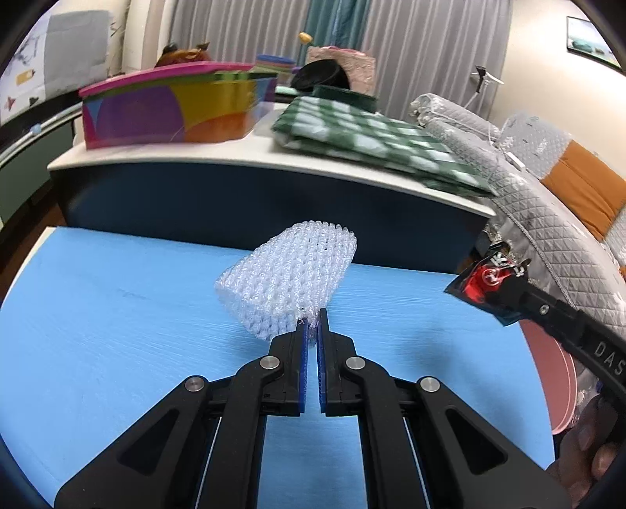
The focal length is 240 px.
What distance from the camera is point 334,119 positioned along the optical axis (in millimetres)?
290

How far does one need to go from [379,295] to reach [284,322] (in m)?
0.146

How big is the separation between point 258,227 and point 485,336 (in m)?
0.278

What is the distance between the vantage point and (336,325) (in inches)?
7.98

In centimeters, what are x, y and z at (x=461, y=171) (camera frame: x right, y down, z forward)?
(17.2, -9.8, 23.0)

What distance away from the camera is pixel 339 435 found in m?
0.134

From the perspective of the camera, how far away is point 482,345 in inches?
8.03

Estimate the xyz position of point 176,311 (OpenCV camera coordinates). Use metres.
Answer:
(-0.119, 0.049, 0.181)

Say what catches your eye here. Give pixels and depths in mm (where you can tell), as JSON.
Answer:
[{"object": "folded green-and-white checked cloth", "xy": [375, 141], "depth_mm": 207}, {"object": "white foam-net sleeve", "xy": [289, 278]}, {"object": "pink lid", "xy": [171, 70]}]

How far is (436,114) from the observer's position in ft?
3.956

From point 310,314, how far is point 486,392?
207 mm

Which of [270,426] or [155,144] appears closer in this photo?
[270,426]

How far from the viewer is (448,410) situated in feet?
0.173

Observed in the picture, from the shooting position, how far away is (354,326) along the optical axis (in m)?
0.204

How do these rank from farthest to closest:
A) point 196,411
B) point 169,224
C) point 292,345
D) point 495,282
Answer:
point 169,224
point 495,282
point 292,345
point 196,411

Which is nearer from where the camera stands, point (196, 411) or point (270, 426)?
point (196, 411)

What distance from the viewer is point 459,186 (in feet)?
0.712

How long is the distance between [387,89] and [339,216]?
1.964m
